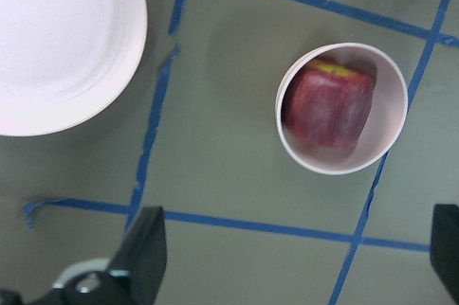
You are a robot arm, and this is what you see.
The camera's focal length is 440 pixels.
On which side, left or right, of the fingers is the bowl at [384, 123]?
Right.
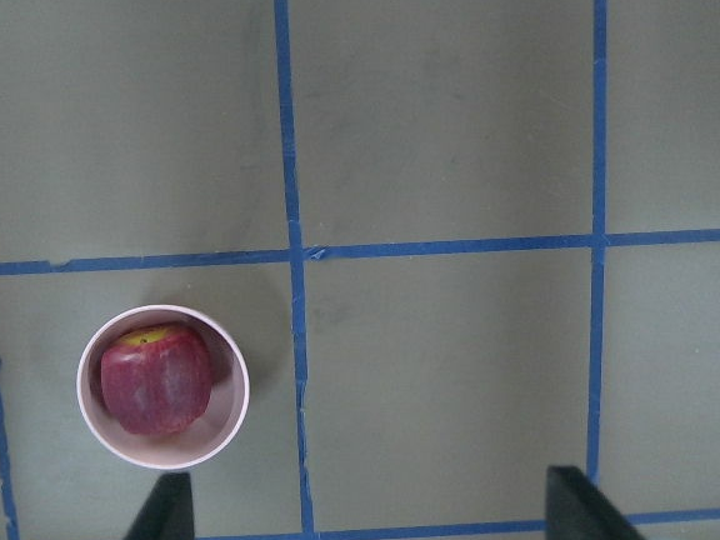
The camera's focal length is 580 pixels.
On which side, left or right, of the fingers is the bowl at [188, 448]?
Left.
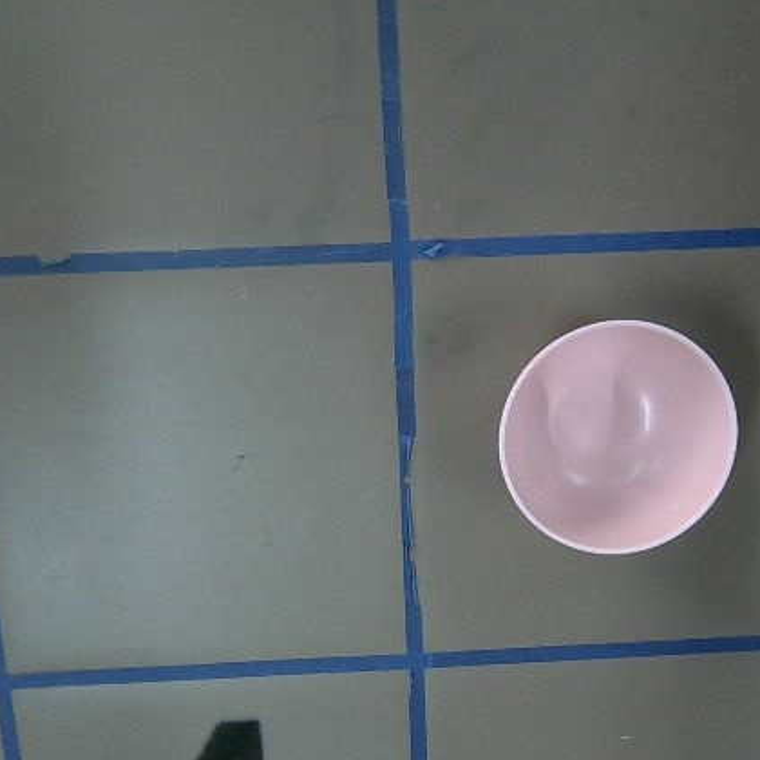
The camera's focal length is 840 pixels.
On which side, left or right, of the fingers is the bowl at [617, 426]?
Right.
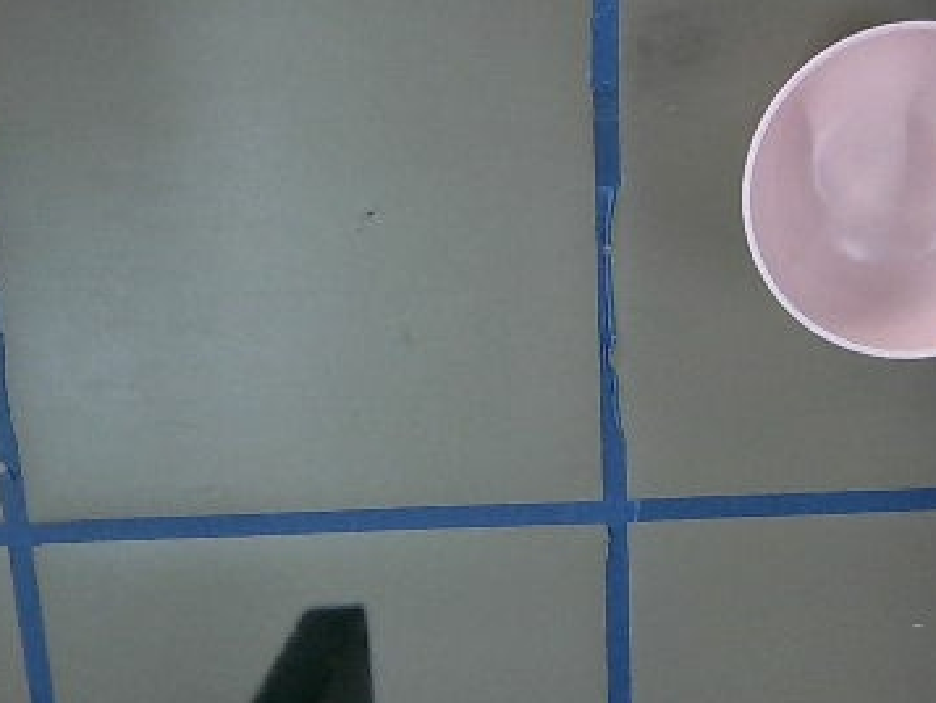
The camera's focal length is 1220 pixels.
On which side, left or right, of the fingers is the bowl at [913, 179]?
Right.
